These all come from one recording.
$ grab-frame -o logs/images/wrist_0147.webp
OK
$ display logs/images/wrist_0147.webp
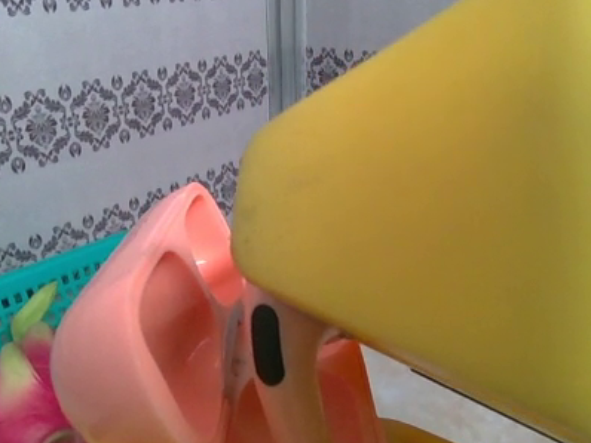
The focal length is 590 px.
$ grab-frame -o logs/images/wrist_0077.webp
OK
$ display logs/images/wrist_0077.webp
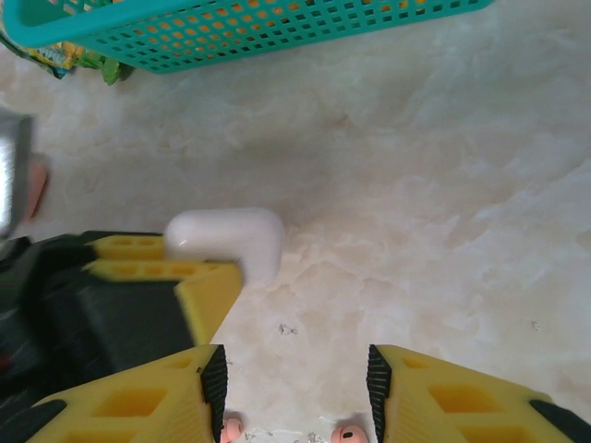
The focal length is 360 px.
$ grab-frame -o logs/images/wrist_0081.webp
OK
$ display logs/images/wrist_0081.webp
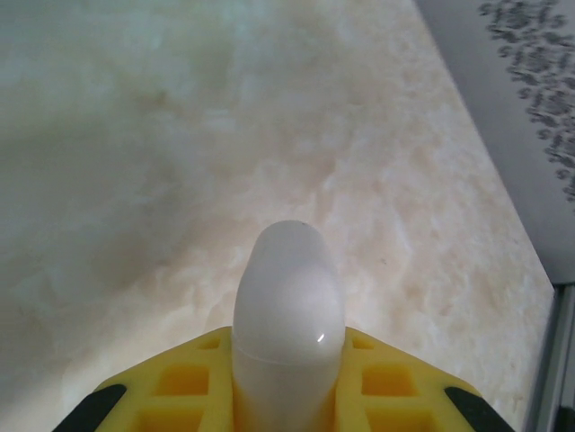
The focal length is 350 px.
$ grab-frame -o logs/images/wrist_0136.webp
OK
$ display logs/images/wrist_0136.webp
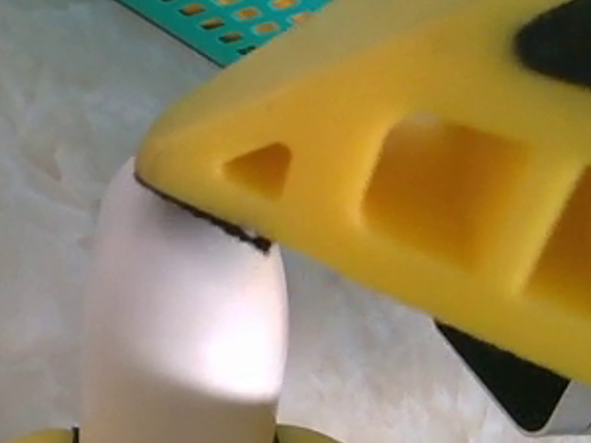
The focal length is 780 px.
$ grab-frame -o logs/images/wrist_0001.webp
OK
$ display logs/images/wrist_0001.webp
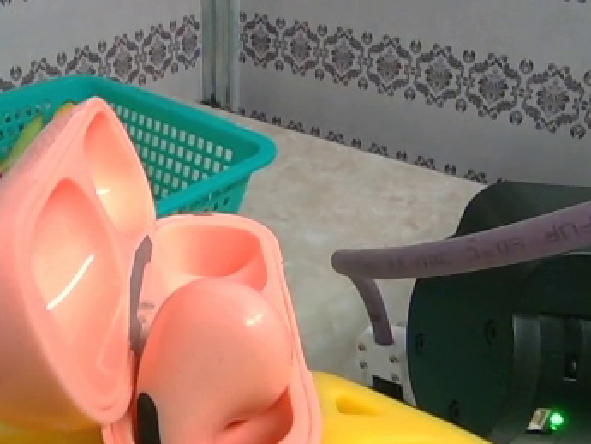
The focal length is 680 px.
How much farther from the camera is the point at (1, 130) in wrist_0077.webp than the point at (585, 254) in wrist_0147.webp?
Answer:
82 mm
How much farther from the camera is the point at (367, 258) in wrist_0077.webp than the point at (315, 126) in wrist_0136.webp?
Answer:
183 mm
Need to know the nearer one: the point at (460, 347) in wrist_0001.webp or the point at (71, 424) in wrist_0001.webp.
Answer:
The point at (71, 424) in wrist_0001.webp
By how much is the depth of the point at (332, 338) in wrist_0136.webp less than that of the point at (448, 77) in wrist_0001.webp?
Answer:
457 mm
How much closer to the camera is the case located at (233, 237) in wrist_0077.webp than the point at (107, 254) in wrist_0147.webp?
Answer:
359 mm
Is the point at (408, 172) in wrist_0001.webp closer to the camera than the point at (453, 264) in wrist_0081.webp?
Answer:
Nope
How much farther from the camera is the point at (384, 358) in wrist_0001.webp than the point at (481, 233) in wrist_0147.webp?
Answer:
239 mm
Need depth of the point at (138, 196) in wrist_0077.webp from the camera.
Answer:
Around 314 mm
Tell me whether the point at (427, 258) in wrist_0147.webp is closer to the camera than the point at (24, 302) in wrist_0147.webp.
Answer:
Yep
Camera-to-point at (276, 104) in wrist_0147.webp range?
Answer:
Around 786 mm
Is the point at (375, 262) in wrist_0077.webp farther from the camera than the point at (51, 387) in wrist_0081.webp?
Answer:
Yep
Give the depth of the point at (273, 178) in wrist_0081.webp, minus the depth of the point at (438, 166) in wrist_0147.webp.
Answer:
168 mm
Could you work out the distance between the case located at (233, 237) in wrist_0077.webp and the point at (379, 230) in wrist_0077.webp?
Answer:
Around 111 mm
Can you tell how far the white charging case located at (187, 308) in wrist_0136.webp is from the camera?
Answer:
Around 70 mm
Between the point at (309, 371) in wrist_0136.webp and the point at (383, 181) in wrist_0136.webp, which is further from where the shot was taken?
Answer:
The point at (309, 371) in wrist_0136.webp
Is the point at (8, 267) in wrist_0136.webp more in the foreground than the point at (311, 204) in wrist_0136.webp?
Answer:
Nope
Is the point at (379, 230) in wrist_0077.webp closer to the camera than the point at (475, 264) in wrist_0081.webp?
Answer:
Yep
